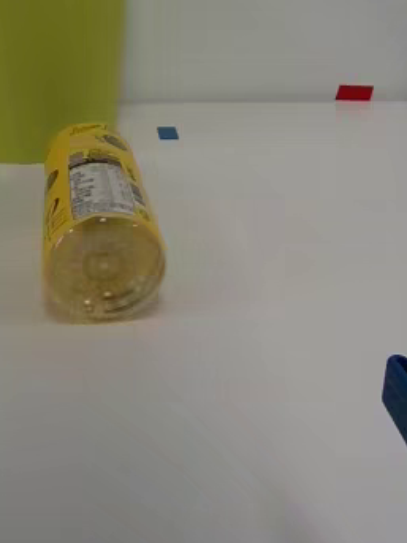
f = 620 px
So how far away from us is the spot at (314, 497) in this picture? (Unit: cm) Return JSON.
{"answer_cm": 25.3}
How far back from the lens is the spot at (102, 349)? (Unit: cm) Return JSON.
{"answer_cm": 31.8}
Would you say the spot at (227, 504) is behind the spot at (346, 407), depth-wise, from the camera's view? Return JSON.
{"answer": false}
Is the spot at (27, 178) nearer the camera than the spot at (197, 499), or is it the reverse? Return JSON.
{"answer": "spot at (197, 499)"}
